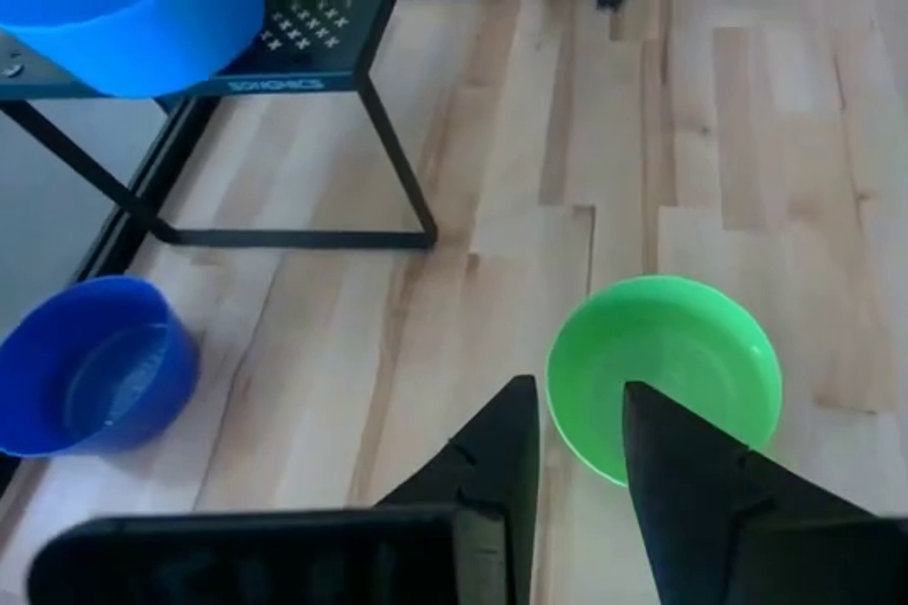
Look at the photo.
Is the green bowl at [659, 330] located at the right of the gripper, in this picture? Yes
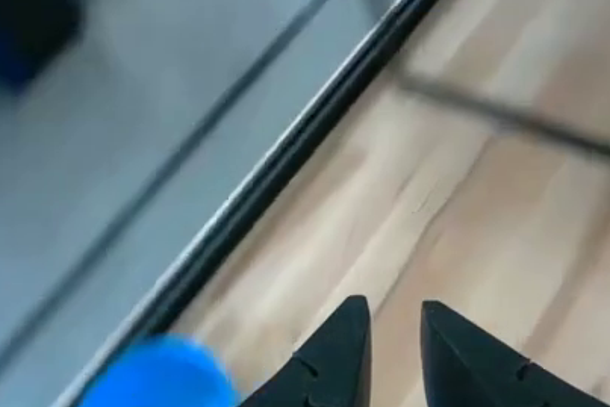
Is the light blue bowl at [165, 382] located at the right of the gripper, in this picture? No
